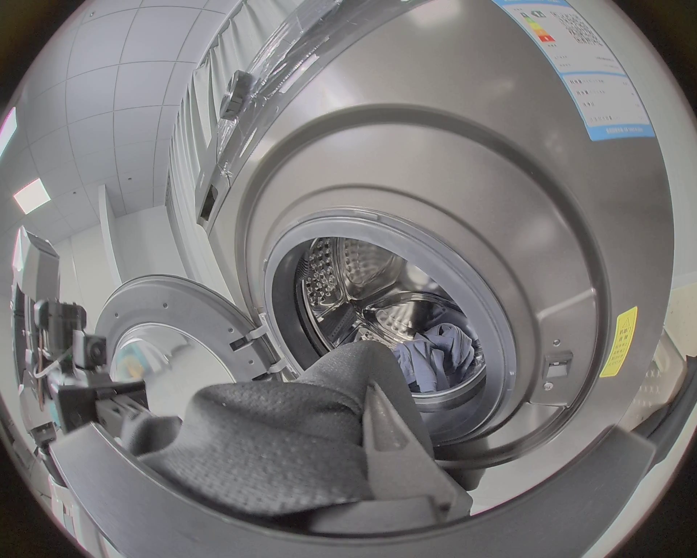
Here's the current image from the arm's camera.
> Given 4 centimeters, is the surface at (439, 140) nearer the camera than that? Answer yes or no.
no
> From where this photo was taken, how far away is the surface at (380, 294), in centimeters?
52.3
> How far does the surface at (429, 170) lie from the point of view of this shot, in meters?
0.097
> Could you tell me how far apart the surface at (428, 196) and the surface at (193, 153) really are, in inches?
69.5
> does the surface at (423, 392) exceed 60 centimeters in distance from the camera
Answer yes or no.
no
